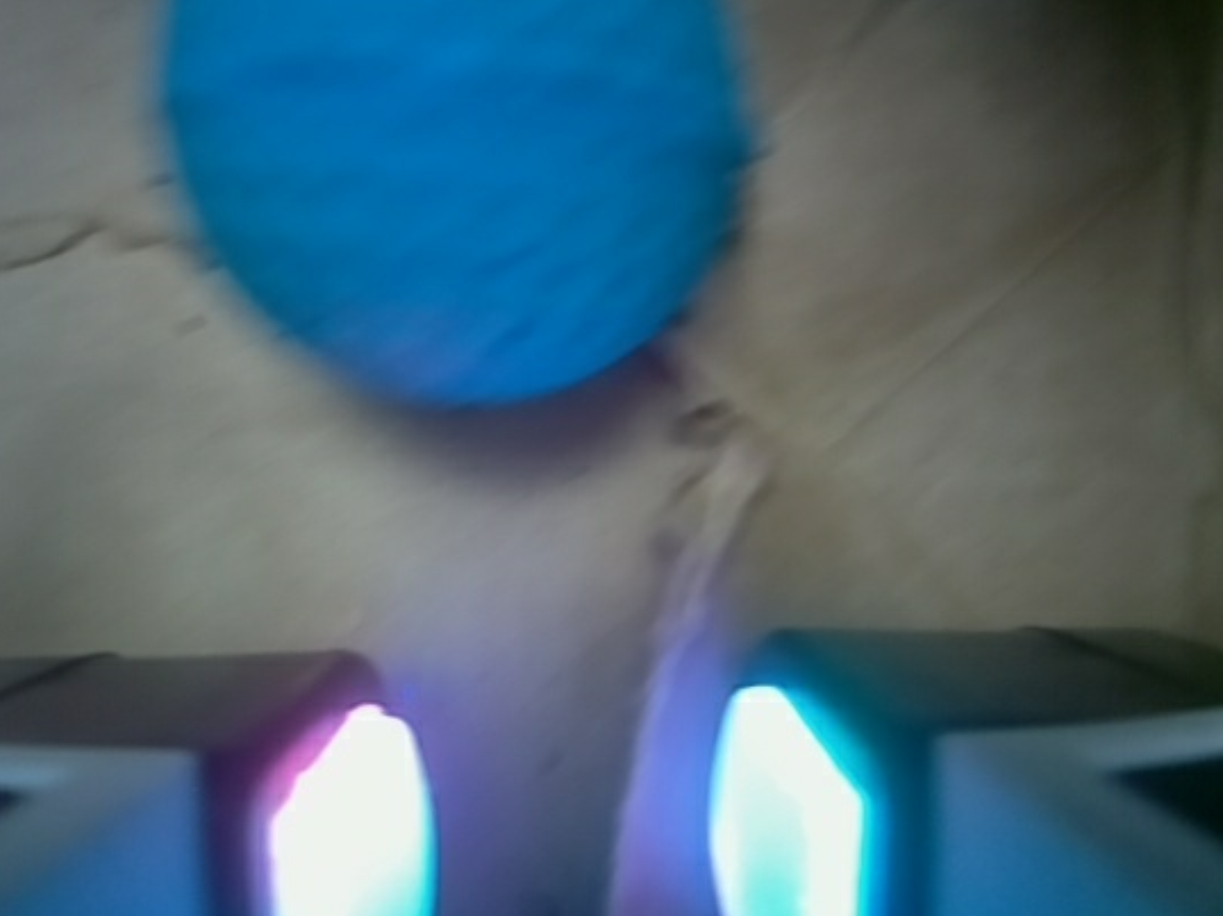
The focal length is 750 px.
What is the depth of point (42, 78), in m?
0.071
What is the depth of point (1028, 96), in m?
0.068
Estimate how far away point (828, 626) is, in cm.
6.7
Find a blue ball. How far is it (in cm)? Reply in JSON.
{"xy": [453, 121], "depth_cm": 3.6}
